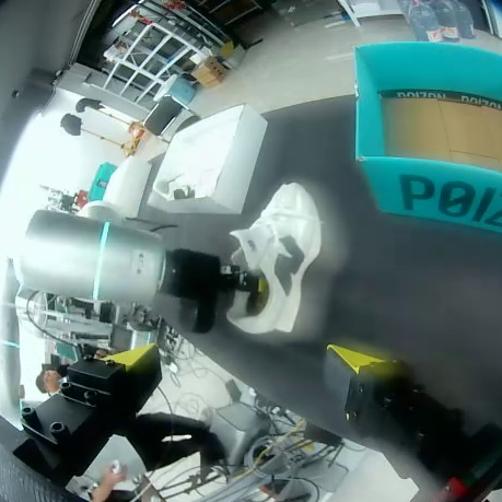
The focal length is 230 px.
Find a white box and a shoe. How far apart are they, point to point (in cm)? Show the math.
White box: at (210, 159), depth ≈ 64.1 cm
Shoe: at (280, 245), depth ≈ 38.6 cm
Difference across the image ≈ 32.9 cm
Depth difference = 64.1 − 38.6 = 25.5 cm
Total distance = √(difference across the image² + depth difference²) = √(32.9² + 25.5²) = 41.6 cm
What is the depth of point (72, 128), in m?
2.71
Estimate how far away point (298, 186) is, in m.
0.40
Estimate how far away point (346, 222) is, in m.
0.38
